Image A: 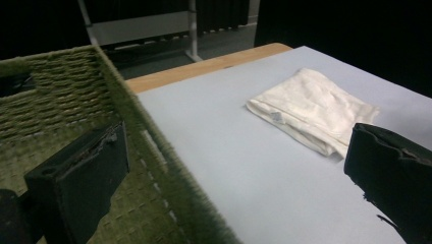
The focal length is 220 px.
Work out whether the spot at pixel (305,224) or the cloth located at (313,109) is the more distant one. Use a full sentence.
In this photo, of the spot at pixel (305,224) and the cloth located at (313,109), the more distant one is the cloth located at (313,109).
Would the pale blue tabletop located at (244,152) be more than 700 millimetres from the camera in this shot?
no
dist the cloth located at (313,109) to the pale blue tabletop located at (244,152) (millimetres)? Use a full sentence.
The estimated distance from the pale blue tabletop located at (244,152) to the cloth located at (313,109) is 144 millimetres.
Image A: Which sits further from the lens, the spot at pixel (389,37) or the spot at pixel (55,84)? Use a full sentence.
Between the spot at pixel (55,84) and the spot at pixel (389,37), the one lying at greater depth is the spot at pixel (389,37).
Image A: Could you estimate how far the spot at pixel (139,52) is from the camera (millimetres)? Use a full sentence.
In camera coordinates, the spot at pixel (139,52) has a depth of 2016 millimetres.
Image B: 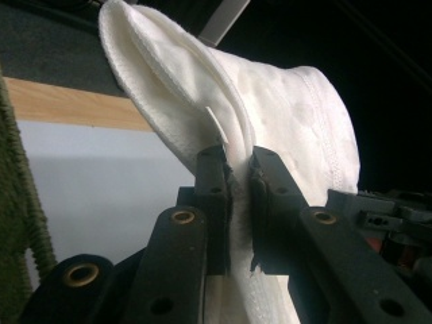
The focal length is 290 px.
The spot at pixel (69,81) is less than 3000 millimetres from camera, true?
yes
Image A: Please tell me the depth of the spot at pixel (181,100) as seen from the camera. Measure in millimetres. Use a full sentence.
Looking through the camera, the spot at pixel (181,100) is about 415 millimetres away.
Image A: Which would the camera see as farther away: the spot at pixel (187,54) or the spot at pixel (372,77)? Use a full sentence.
Depth comparison of the spot at pixel (187,54) and the spot at pixel (372,77): the farther is the spot at pixel (187,54).
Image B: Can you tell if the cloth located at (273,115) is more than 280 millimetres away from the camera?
no
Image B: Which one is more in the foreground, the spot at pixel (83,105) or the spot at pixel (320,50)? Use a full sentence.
For the spot at pixel (83,105) versus the spot at pixel (320,50), closer to the camera is the spot at pixel (83,105).
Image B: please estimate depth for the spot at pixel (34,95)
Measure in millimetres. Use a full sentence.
Looking through the camera, the spot at pixel (34,95) is about 397 millimetres away.
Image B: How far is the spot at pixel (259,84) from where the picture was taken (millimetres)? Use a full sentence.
The distance between the lens and the spot at pixel (259,84) is 148 millimetres.
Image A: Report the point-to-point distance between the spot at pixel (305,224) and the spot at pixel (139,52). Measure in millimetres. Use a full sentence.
The spot at pixel (139,52) lies at a distance from the spot at pixel (305,224) of about 2087 millimetres.
